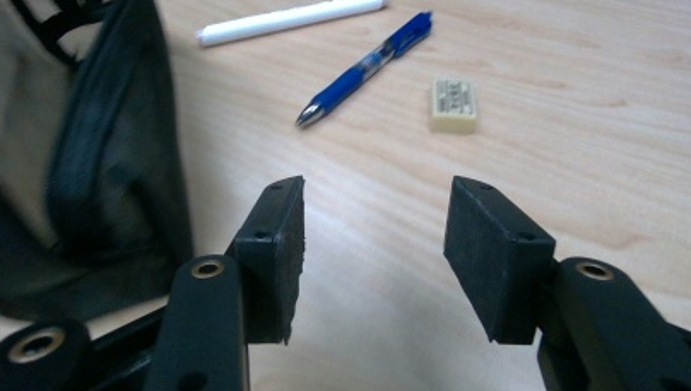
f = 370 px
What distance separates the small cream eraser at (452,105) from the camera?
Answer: About 7.7in.
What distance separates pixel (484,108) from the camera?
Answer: About 8.4in.
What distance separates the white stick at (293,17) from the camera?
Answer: About 10.4in.
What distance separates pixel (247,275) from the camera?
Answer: About 2.9in.
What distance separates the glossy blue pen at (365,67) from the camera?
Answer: About 8.8in.
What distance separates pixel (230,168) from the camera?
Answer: About 7.3in.
